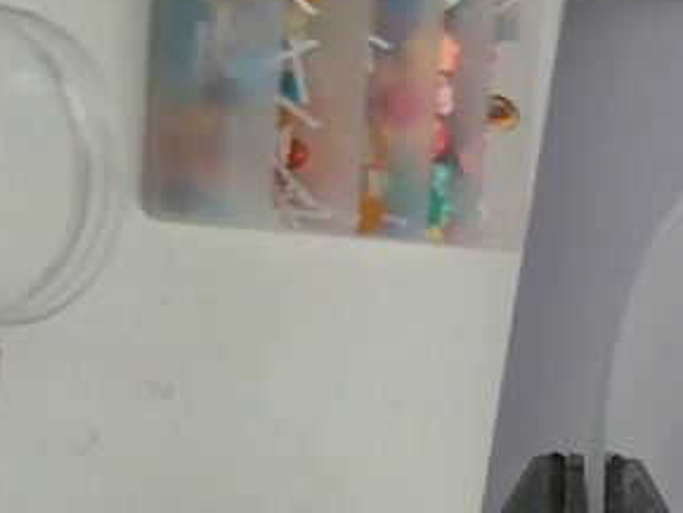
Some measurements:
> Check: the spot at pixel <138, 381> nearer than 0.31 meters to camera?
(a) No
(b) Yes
a
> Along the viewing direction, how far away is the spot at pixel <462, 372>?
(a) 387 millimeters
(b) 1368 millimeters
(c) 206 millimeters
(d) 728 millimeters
d
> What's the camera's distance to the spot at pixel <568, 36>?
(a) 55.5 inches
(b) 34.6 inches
b
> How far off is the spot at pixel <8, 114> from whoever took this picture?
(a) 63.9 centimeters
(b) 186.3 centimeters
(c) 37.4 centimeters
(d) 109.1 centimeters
c
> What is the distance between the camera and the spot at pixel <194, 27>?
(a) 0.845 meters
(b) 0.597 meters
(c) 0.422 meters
c
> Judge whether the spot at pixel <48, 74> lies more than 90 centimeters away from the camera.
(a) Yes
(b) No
b
